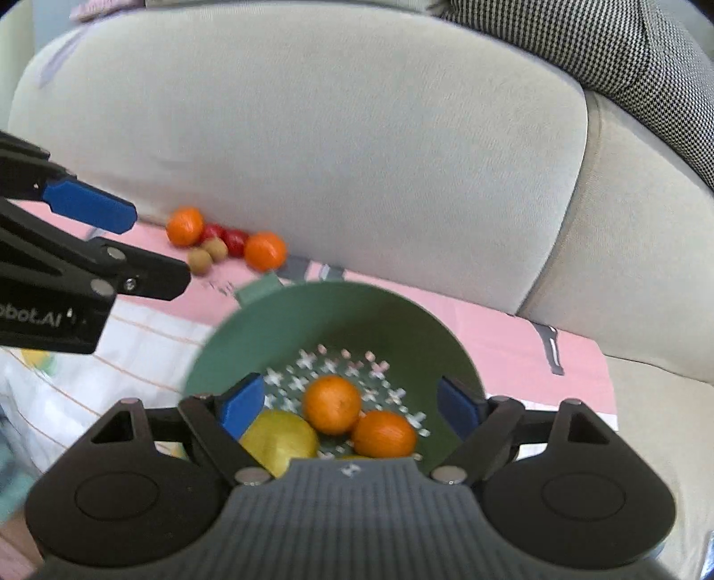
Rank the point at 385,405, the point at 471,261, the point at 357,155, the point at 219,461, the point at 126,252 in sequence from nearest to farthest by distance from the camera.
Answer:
the point at 219,461 < the point at 126,252 < the point at 385,405 < the point at 357,155 < the point at 471,261

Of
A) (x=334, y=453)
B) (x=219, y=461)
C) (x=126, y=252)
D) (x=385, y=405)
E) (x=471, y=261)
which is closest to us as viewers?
(x=219, y=461)

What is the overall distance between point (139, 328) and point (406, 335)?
0.785 ft

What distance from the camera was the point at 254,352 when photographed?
239 millimetres

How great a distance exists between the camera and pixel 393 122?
0.279 metres

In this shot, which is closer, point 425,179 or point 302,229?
point 425,179

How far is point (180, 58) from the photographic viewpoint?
25.7 centimetres

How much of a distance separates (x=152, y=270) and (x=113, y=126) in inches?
14.41

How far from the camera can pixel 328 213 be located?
331mm

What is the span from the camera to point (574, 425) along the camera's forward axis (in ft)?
0.239

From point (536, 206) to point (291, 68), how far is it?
0.281 m

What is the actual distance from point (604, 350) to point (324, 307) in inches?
15.52

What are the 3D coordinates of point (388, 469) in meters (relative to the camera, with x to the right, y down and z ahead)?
(0.006, 0.031, 0.056)

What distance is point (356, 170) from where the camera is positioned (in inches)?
12.01

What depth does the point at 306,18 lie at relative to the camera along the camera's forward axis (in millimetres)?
242

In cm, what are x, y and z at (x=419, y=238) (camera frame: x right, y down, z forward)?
(6.4, -6.4, 33.3)

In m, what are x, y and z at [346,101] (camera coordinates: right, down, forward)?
(-0.009, -0.187, 0.274)

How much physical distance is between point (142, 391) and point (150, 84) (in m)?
0.332

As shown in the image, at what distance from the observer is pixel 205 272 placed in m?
0.311

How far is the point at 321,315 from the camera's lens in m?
0.250

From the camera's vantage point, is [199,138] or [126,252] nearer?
[126,252]

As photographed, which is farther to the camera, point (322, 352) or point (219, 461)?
point (322, 352)

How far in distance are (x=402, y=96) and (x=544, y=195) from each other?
0.173 meters
